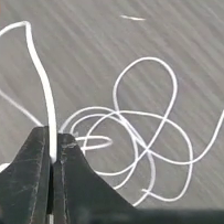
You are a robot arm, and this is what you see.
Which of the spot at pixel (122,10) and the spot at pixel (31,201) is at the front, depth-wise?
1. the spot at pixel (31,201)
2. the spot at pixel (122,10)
1
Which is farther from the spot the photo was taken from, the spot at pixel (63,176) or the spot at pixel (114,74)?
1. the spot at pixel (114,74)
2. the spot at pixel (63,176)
1
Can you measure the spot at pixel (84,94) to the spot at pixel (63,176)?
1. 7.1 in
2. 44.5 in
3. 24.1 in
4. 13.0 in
4
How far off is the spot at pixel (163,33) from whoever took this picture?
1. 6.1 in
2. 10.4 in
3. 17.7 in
3
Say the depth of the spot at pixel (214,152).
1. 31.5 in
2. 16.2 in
2
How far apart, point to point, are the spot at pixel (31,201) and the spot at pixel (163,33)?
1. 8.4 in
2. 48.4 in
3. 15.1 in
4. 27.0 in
3
